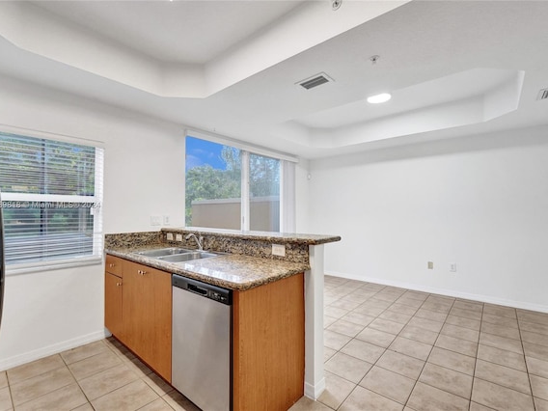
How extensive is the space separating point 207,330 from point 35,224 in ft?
6.41

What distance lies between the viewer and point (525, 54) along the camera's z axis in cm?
176

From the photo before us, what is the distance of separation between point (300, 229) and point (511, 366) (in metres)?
3.77

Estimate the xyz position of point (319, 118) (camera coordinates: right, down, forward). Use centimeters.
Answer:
(73, -137, 404)

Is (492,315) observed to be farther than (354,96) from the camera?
Yes

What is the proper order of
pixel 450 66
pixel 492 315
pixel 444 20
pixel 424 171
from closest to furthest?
pixel 444 20 < pixel 450 66 < pixel 492 315 < pixel 424 171

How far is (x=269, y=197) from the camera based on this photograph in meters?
4.94

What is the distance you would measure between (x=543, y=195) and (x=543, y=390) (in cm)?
251

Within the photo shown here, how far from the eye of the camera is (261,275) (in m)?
1.54

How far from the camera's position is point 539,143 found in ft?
10.4

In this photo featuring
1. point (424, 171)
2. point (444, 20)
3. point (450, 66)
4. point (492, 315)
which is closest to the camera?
point (444, 20)

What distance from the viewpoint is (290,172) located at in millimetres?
5231

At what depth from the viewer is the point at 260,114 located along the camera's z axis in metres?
3.03

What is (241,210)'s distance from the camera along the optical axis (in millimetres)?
4413

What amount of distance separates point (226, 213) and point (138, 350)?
7.83ft

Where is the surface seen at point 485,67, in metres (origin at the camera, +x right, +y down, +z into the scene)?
(1.64, -1.07, 1.93)

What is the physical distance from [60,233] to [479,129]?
5.00 meters

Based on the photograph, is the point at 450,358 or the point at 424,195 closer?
the point at 450,358

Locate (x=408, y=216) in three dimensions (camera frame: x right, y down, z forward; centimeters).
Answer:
(225, 18, 422)

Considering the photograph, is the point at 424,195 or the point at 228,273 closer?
the point at 228,273

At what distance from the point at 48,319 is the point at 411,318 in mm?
3704

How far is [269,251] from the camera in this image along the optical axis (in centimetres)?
202

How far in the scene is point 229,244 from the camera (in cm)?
235
